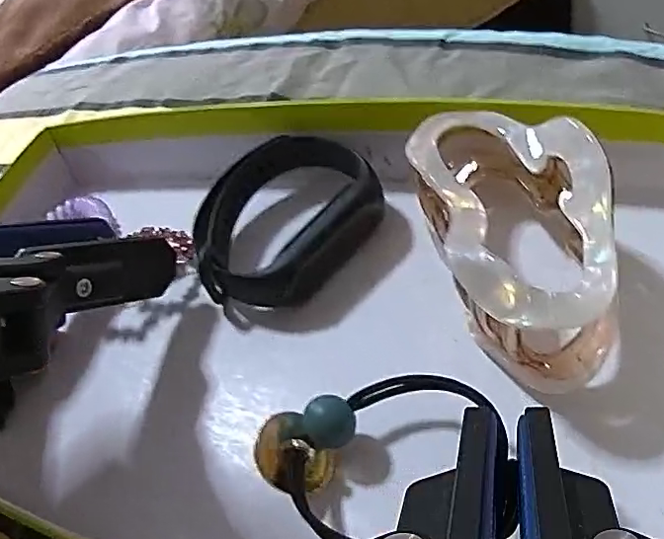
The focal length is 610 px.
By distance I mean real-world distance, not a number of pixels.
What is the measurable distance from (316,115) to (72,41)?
493 millimetres

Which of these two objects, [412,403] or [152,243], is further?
[152,243]

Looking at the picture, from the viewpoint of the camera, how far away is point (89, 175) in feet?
0.853

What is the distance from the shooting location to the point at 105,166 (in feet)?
0.832

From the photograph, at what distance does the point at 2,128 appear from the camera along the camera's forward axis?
0.353 m

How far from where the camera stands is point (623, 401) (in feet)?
0.452

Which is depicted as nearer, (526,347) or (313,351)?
(526,347)

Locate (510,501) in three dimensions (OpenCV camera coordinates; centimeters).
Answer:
(3.1, 4.3, 10.3)

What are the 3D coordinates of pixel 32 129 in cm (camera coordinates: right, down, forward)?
(-18.9, -8.2, 33.4)

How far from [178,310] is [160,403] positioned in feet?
0.111

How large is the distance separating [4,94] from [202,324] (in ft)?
1.090

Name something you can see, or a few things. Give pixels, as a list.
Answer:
- black wristband [288,225]
- black bead hair tie [327,442]

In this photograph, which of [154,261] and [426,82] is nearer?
[154,261]

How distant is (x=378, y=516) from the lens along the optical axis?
0.448 ft

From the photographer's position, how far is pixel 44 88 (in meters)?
0.376

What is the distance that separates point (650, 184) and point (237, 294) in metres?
0.134

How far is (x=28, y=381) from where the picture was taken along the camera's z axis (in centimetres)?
19.5

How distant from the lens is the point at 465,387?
150mm
